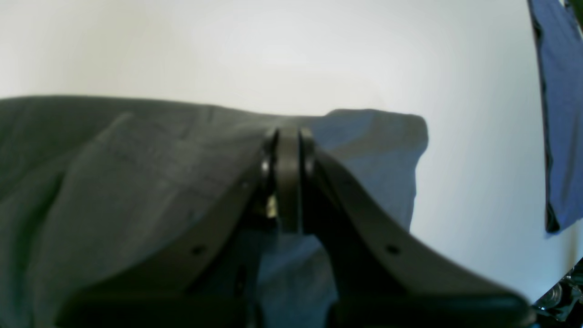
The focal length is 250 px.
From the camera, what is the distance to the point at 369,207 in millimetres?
73

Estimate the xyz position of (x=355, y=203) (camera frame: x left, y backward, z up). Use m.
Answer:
(-0.019, -0.075, -0.012)

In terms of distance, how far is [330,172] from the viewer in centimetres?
8.9

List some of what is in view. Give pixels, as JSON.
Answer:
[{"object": "blue cloth", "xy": [557, 113]}, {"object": "shirt", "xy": [136, 182]}]

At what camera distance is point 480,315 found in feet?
0.126

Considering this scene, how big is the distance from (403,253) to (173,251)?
2.11 inches

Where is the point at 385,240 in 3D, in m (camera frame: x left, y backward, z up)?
(-0.023, -0.062, -0.019)

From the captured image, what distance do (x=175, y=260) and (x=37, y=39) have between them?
12.4 cm

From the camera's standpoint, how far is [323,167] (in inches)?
3.57

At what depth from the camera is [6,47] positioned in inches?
3.99

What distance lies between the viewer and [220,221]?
0.225 feet

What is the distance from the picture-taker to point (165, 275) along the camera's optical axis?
0.052 m

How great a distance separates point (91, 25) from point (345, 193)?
0.454 feet

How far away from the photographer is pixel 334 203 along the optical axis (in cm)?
7.8
